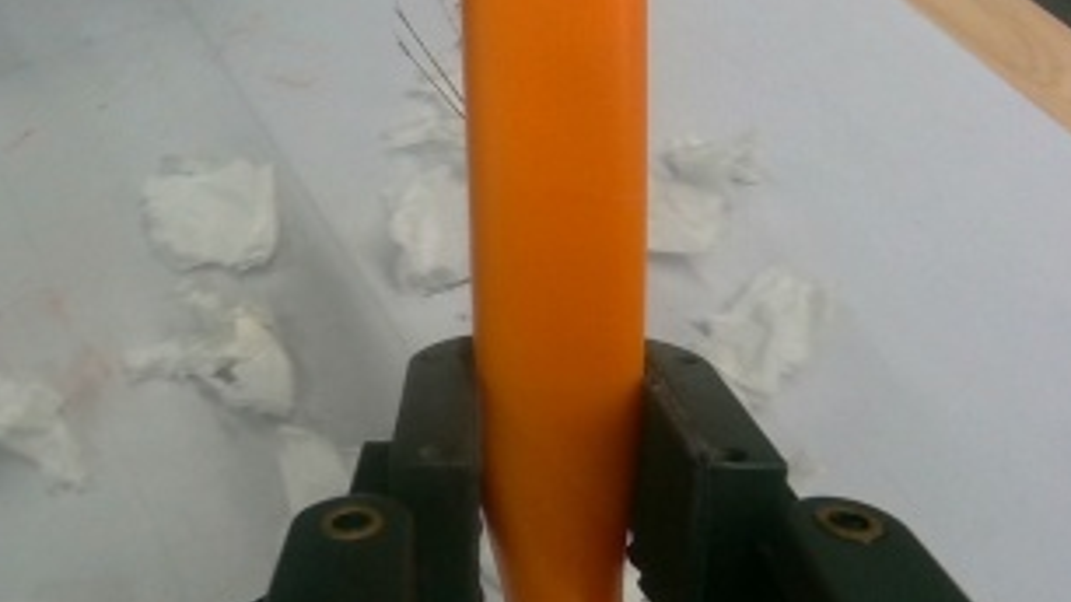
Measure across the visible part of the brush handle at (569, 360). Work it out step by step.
Real size ≈ 2.0 cm
Endpoints: (477, 360), (642, 360)
Size in pixels = 642 - 477 = 165 px
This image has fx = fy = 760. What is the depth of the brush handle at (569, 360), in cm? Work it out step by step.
Depth = focal length · real size / size in pixels = 760 · 2.0 / 165 = 9.2 cm
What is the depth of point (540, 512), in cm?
9.4
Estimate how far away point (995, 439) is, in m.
0.251
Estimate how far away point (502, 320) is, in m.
0.091
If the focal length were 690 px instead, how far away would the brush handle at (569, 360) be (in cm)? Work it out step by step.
Depth = focal length · real size / size in pixels = 690 · 2.0 / 165 = 8.4 cm
